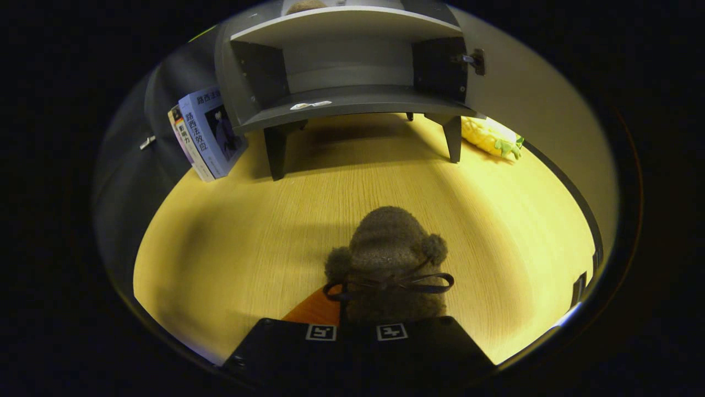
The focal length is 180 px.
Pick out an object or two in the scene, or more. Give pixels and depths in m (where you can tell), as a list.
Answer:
- fuzzy brown shoe [388, 253]
- yellow plush toy [490, 138]: 0.287 m
- dark panel [160, 110]
- dark grey shoe cabinet [341, 102]: 0.207 m
- light wooden tabletop [220, 242]: 0.207 m

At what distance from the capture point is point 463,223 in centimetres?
20.3

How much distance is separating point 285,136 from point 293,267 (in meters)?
0.234

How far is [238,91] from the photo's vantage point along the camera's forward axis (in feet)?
0.541

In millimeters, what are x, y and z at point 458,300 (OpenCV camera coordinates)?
(102, 109, 136)

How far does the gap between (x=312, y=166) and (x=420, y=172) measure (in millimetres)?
189

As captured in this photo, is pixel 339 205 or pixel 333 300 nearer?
pixel 333 300

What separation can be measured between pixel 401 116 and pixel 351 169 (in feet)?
1.135

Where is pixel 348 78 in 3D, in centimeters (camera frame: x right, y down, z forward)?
(-2.4, -40.3, 37.8)

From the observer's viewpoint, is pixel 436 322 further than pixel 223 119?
No

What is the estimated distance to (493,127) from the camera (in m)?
0.283

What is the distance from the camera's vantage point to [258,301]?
152mm

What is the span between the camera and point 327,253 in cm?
19.4

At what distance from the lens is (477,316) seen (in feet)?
0.388

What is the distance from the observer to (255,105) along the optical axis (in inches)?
8.86

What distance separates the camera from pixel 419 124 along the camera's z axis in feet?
1.425

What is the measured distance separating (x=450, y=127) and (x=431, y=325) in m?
0.311

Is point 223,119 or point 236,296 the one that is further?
point 223,119
